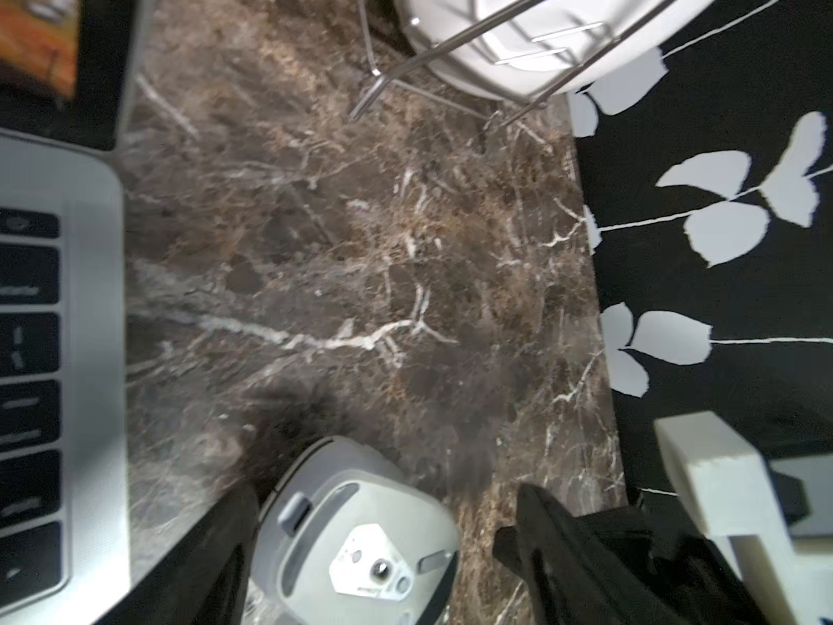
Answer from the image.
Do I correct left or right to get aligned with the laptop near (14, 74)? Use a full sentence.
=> Relative to my fingers, the laptop near (14, 74) is on my left.
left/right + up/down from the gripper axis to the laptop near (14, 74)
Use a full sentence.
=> Aligning the claw with the laptop near (14, 74) in the gripper's frame takes 3.7 inches left and 3.8 inches up.
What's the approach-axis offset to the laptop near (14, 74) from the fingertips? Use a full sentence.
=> The gripper's remaining advance to be level with the laptop near (14, 74) is 1.6 inches.
